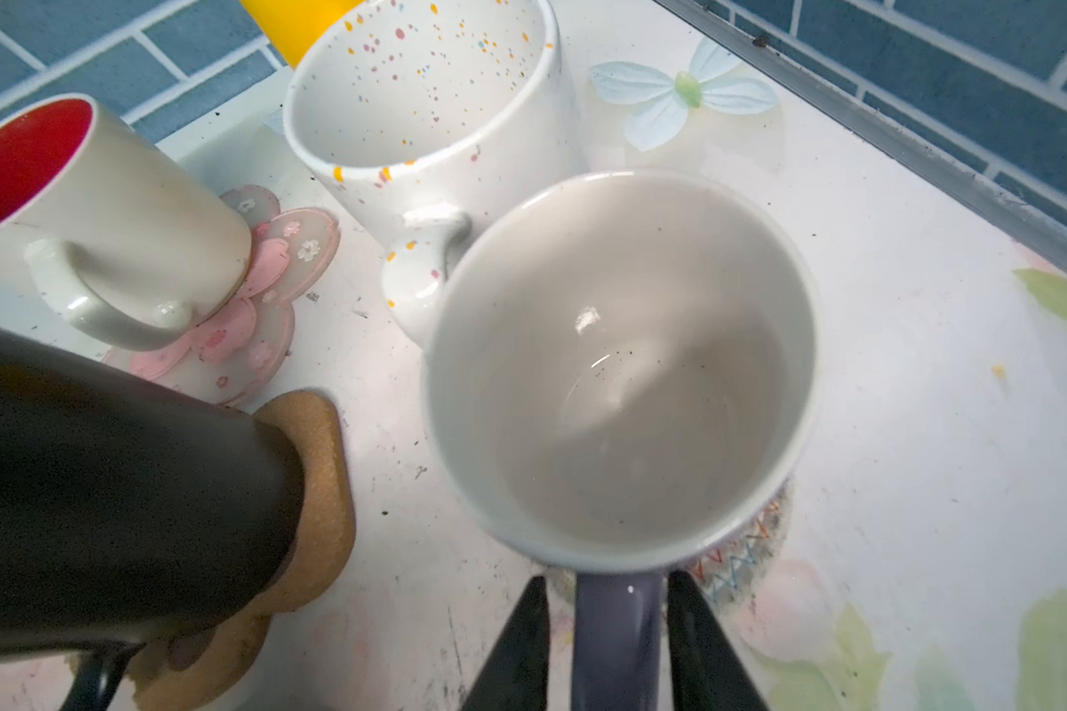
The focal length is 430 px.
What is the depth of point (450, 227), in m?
0.119
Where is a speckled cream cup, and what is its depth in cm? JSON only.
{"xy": [431, 96], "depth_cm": 18.2}
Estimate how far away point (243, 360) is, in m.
0.227
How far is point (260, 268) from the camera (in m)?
0.254
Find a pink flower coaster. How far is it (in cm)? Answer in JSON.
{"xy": [263, 317], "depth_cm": 23.7}
